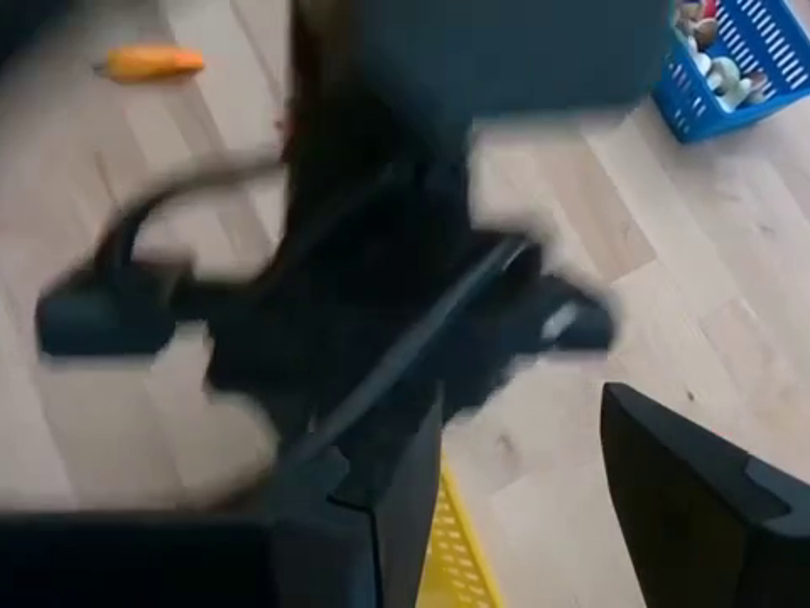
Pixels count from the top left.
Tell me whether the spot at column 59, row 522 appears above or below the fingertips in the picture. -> Below.
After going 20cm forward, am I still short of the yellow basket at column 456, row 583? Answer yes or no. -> No.
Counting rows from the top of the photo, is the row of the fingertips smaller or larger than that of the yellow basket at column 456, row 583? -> Smaller.
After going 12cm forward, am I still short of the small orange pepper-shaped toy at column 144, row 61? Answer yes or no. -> Yes.
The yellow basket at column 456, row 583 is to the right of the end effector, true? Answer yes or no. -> No.
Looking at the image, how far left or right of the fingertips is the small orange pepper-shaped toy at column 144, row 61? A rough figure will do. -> 22cm left.
